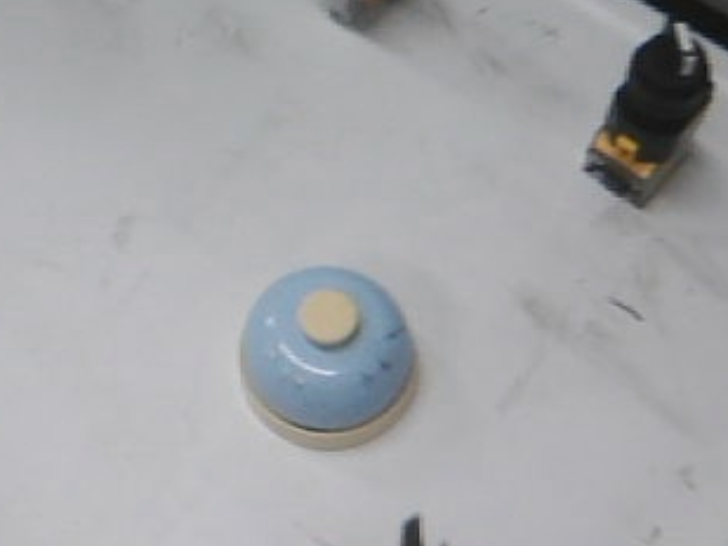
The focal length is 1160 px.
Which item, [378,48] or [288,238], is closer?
[288,238]

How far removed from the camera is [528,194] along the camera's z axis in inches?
17.83

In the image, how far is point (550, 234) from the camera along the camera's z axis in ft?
1.46

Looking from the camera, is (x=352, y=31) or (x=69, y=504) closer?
(x=69, y=504)

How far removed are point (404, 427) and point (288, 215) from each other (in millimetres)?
96

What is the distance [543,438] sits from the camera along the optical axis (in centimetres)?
40.3

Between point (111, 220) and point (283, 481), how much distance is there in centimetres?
12.3

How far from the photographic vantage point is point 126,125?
1.510 ft

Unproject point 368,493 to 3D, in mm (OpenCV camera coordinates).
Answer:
(2, 75, 390)

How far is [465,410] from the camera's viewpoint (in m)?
0.41

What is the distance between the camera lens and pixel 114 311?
0.42 metres

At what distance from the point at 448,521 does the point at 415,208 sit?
0.410ft

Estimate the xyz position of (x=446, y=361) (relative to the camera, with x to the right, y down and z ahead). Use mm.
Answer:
(30, 32, 416)

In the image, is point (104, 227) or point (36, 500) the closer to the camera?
point (36, 500)

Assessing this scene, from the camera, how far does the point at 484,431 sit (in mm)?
403

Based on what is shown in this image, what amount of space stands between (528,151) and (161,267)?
15.1 cm

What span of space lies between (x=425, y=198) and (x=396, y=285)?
0.132ft

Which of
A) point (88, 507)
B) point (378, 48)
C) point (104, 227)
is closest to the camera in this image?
point (88, 507)

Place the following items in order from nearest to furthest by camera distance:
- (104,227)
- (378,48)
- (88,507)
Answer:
1. (88,507)
2. (104,227)
3. (378,48)

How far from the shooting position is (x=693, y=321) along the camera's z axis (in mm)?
428

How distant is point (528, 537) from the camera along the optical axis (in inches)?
15.15

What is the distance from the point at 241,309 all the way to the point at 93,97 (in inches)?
4.40

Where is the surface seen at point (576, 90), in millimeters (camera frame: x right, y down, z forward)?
(87, -74, 478)
